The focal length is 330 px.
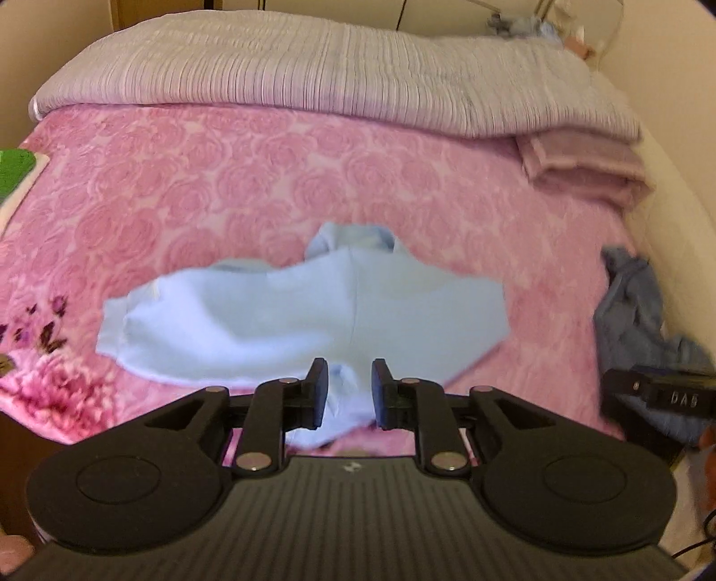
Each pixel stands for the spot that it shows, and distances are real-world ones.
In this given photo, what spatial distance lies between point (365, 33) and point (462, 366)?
3.735 ft

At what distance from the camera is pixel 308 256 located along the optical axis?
591 millimetres

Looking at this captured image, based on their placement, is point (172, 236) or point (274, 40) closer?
point (172, 236)

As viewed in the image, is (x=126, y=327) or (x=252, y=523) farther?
(x=126, y=327)

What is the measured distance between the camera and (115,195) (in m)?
0.594

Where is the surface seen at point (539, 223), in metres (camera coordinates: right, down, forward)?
(0.498, -0.189, 0.764)

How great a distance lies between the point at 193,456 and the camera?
0.199 ft

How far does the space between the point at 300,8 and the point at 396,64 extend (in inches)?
40.22

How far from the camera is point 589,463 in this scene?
5.2 cm

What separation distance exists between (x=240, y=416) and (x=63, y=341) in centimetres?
57.6

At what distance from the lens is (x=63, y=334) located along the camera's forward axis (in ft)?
1.412

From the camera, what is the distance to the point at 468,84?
2.490 ft

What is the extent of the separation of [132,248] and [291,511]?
651mm

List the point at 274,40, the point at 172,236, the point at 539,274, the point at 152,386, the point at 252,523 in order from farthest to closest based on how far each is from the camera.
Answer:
the point at 274,40 > the point at 539,274 > the point at 172,236 > the point at 152,386 > the point at 252,523

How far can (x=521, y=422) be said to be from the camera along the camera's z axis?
3.09 inches

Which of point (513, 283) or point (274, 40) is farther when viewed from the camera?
point (274, 40)

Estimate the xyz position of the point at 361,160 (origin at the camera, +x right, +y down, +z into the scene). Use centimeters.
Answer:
(2.9, -31.6, 74.4)

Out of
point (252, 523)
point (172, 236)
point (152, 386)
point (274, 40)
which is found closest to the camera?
point (252, 523)

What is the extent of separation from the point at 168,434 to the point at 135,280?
566mm

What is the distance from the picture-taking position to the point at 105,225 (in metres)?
0.556

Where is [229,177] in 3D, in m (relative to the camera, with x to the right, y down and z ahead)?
(-0.256, -0.253, 0.660)

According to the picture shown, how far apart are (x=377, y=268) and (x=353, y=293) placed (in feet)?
0.198

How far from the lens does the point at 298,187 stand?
2.212 feet
